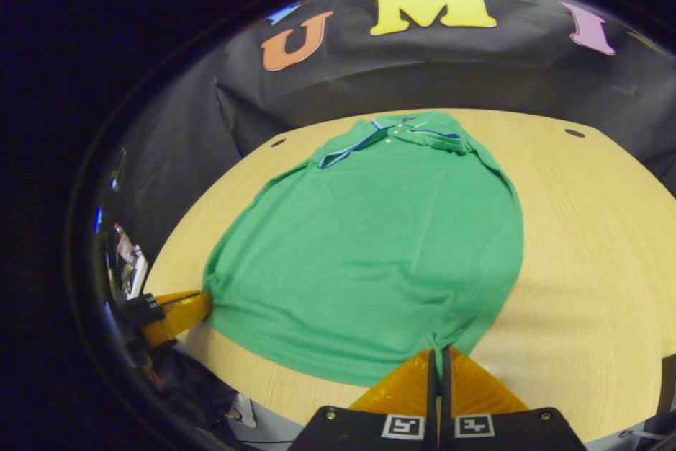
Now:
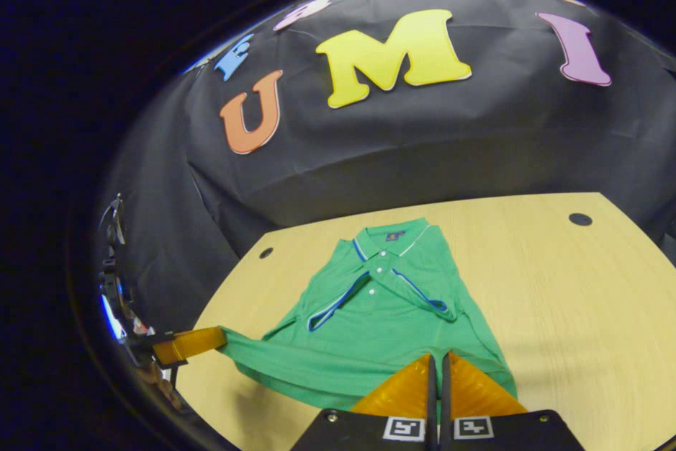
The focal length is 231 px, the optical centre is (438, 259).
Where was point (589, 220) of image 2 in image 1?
[581, 137]
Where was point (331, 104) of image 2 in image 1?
[372, 32]
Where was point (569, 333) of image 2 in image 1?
[560, 178]
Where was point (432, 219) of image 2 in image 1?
[444, 117]
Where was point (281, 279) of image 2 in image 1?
[296, 152]
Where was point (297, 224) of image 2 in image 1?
[312, 126]
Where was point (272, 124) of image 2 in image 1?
[311, 48]
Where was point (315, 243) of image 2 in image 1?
[332, 131]
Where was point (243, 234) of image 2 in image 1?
[252, 138]
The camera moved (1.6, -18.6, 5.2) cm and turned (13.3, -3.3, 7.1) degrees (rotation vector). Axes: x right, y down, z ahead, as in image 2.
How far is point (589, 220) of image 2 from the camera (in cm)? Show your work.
Same point in image 1: (581, 137)
Lens distortion: too large to triangulate
Depth by eye ≈ 41.0 cm
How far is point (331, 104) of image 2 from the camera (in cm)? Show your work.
Same point in image 1: (372, 32)
Lens distortion: too large to triangulate
Depth by eye ≈ 39.9 cm
